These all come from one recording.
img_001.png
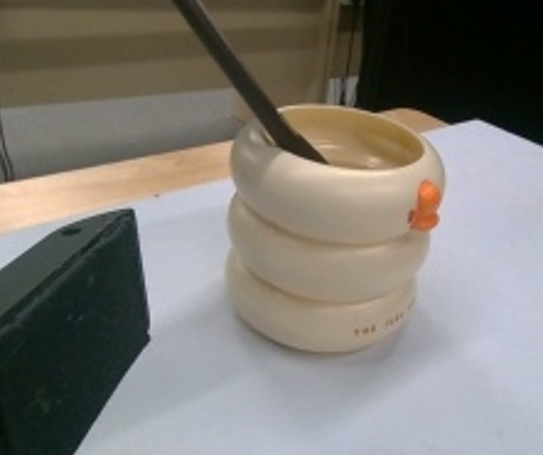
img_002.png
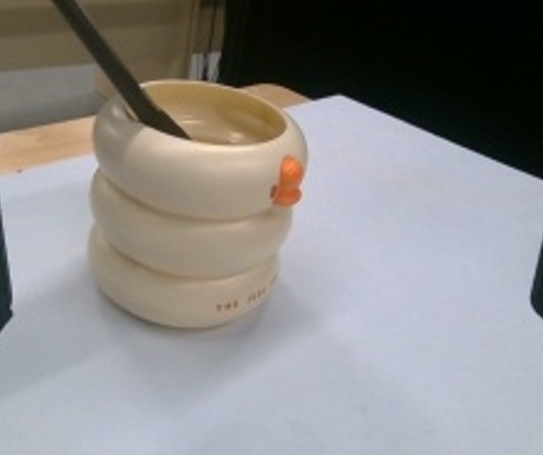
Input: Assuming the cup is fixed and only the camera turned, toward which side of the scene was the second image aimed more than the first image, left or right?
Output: right
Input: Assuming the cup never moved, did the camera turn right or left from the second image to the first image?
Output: left
